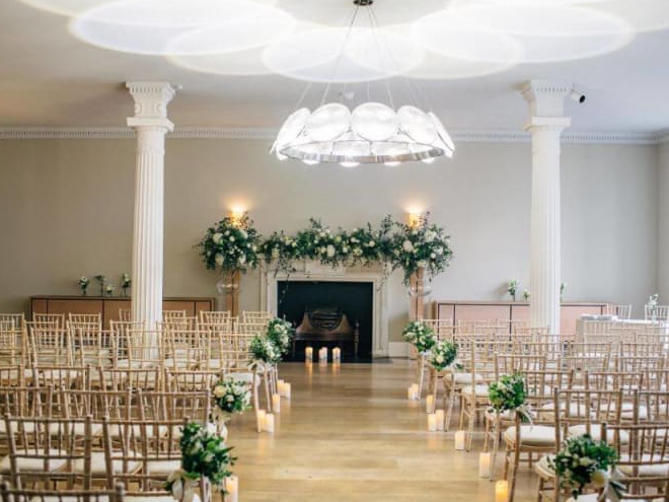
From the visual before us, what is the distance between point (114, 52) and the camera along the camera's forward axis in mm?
8450

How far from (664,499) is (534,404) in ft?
6.98

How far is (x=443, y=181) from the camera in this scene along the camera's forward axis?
1407cm

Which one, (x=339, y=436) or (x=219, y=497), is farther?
(x=339, y=436)

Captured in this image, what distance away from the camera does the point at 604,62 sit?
28.8ft

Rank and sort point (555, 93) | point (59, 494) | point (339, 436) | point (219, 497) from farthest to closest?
point (555, 93) > point (339, 436) > point (219, 497) > point (59, 494)

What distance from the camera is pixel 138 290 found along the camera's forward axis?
9.99 m

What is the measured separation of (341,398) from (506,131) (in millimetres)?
7174

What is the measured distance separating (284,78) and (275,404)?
447 cm

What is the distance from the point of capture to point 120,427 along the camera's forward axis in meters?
4.13

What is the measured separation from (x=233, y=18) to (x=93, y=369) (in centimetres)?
412

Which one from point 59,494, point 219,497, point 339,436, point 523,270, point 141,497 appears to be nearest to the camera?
point 59,494

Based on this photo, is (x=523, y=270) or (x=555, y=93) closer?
(x=555, y=93)

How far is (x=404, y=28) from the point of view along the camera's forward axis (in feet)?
25.0

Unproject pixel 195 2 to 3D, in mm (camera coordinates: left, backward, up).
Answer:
(1358, -6778, 2419)

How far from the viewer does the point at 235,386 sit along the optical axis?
5.27m

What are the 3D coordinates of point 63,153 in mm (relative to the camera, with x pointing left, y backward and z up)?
(5518, -14109, 1979)

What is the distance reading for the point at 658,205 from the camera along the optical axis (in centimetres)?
1407

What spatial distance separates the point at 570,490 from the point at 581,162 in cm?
1092

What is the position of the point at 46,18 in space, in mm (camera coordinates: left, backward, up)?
(3023, -7279, 2433)

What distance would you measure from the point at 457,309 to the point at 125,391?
958 cm

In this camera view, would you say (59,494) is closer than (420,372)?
Yes

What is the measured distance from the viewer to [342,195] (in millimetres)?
14074
